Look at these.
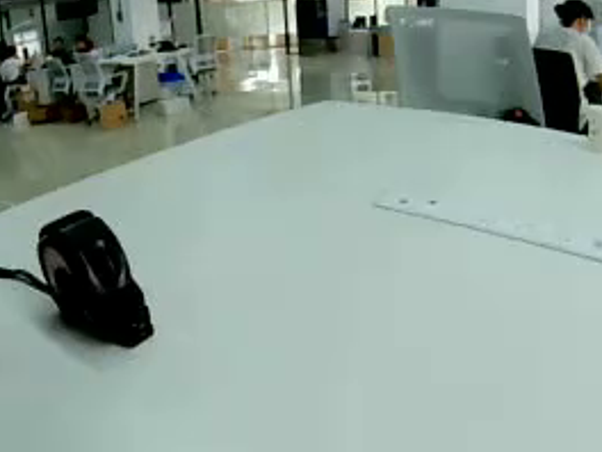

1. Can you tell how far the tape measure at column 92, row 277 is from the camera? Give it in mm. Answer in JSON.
{"value_mm": 314}
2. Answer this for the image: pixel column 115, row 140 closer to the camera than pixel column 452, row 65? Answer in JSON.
{"value": false}
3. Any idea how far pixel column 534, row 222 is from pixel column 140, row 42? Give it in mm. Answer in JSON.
{"value_mm": 5800}
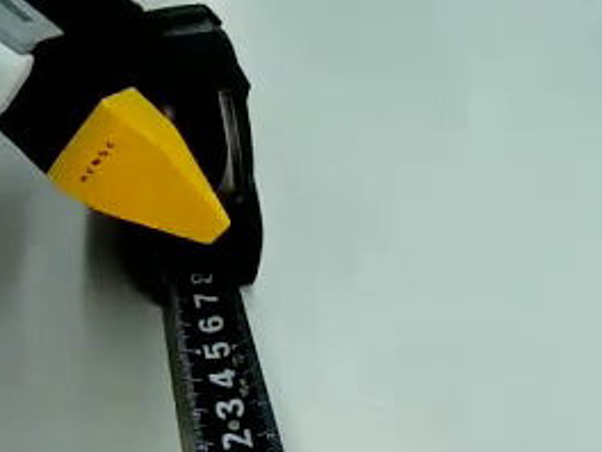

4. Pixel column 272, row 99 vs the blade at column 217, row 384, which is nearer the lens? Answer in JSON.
{"value": "blade at column 217, row 384"}
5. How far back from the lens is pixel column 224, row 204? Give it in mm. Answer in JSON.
{"value_mm": 156}
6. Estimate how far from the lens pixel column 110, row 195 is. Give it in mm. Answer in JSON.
{"value_mm": 117}
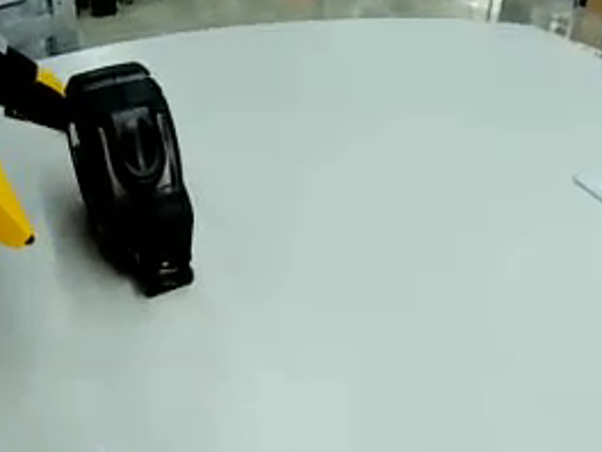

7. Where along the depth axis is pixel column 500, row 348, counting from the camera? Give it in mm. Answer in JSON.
{"value_mm": 209}
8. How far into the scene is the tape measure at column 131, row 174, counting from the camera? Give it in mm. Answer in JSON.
{"value_mm": 200}
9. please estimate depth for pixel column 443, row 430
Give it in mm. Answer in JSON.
{"value_mm": 173}
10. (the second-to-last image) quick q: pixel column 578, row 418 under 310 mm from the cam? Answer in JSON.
{"value": true}
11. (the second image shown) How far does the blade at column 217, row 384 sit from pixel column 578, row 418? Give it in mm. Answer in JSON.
{"value_mm": 127}
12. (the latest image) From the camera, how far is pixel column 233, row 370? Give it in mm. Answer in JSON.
{"value_mm": 188}
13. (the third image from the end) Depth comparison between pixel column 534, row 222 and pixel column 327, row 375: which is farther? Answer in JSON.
{"value": "pixel column 534, row 222"}
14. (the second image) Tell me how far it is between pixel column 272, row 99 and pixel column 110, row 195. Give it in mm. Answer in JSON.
{"value_mm": 175}
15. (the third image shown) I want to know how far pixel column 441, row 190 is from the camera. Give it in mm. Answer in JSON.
{"value_mm": 311}
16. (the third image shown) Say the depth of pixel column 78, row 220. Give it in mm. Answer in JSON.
{"value_mm": 259}
